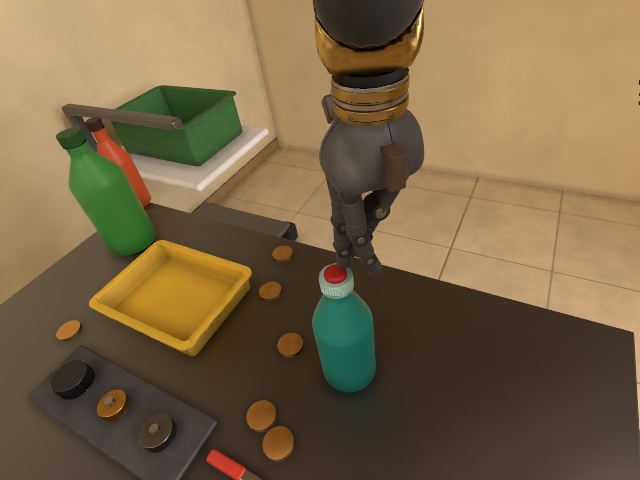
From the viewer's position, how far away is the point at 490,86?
1854mm

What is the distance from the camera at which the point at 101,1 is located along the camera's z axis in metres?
1.49

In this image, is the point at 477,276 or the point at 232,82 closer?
the point at 477,276

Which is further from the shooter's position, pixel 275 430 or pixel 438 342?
pixel 438 342

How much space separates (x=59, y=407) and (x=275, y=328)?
33.0 cm

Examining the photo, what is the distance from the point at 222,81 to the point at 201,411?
199.2cm

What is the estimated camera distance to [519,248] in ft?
5.74

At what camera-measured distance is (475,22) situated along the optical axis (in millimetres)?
1714

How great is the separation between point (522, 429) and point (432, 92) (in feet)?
6.10

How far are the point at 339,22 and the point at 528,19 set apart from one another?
5.923 ft

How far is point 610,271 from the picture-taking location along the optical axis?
159.1cm

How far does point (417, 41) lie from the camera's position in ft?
0.88

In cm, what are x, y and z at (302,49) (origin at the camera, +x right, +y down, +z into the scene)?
(-9.9, -108.0, 218.6)

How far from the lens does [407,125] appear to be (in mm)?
309

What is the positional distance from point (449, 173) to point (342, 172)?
2.10 meters

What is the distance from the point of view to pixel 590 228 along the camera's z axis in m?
1.78

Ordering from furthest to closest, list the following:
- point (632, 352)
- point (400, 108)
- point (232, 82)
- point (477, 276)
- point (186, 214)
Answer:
1. point (232, 82)
2. point (477, 276)
3. point (186, 214)
4. point (632, 352)
5. point (400, 108)

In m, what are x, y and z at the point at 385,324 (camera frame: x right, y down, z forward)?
(0.103, 0.133, 0.606)

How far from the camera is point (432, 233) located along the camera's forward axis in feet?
6.22

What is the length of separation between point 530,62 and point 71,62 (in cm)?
189.0

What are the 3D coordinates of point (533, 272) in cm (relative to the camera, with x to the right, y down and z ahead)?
(90.7, 13.8, 163.8)

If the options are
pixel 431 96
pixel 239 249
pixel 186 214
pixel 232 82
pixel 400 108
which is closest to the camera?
pixel 400 108
